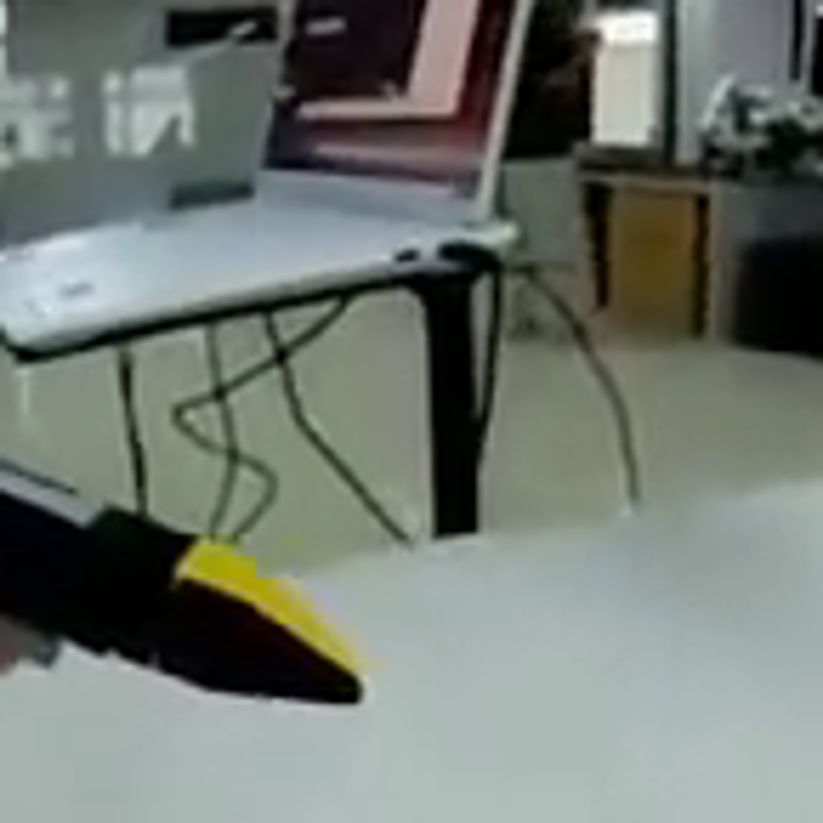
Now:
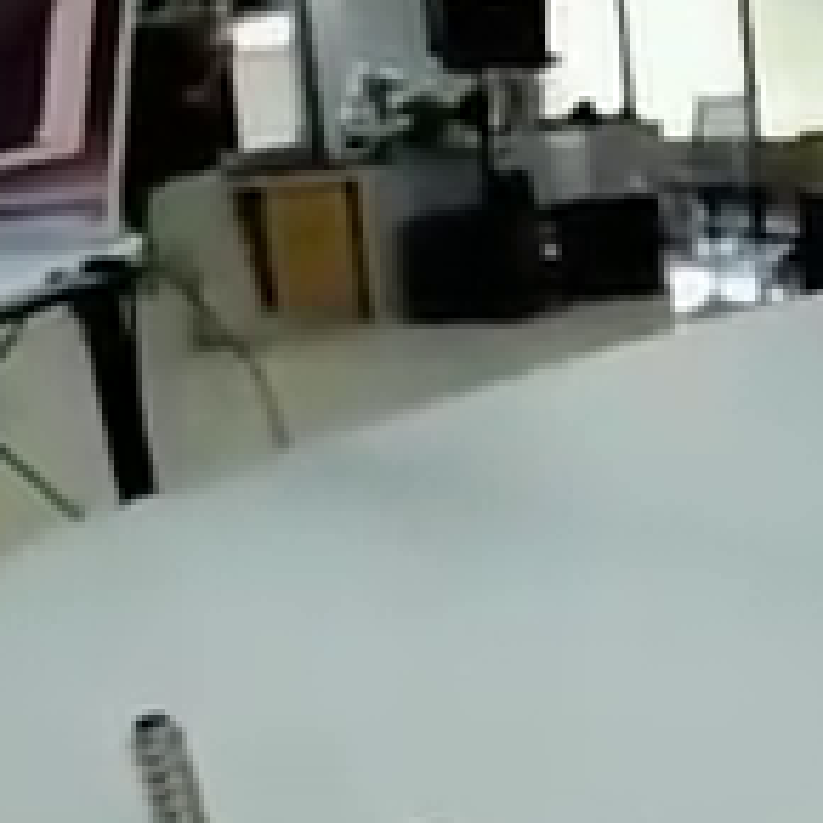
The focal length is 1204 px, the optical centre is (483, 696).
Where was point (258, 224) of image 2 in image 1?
[602, 220]
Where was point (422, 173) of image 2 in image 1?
[774, 196]
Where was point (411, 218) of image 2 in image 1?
[757, 241]
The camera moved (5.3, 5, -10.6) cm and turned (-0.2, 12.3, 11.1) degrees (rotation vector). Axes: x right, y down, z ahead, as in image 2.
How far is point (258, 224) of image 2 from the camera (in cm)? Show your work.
In image 1: (602, 220)
Lens distortion: too large to triangulate
Depth ≈ 529.8 cm
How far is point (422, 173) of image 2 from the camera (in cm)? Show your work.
In image 1: (774, 196)
Lens distortion: too large to triangulate
Depth ≈ 518.2 cm
